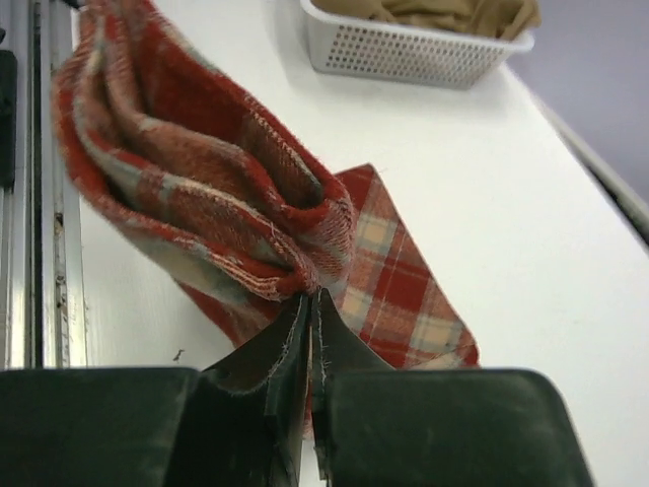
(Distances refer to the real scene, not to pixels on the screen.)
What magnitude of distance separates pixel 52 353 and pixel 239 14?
1.728 feet

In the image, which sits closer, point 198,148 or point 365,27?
point 198,148

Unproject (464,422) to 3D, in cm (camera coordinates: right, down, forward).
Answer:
(1.1, 1.4, 3.1)

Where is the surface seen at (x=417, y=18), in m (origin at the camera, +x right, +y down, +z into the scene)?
(0.138, -0.346, 0.603)

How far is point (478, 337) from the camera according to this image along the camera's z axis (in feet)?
1.35

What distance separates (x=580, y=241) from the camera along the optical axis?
515mm

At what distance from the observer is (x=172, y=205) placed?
134mm

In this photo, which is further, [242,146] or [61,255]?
[61,255]

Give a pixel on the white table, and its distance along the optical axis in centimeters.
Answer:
(526, 223), 51.0 centimeters

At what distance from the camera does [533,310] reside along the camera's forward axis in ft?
1.45

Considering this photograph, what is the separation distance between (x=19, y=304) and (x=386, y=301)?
325mm

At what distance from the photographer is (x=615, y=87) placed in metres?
0.60

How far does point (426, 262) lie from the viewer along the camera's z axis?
1.454 ft

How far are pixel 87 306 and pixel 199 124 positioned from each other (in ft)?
0.90

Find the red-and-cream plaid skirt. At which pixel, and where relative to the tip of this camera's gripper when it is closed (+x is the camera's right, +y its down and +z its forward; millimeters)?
[204,192], offset (-34, -37, -20)

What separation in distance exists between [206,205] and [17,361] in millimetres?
291

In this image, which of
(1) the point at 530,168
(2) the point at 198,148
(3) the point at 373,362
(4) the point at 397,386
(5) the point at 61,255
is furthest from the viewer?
(1) the point at 530,168

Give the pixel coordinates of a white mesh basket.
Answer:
(406,52)

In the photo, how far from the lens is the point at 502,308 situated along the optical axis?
434 millimetres

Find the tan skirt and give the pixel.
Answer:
[457,11]

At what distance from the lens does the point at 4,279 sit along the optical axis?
339 millimetres
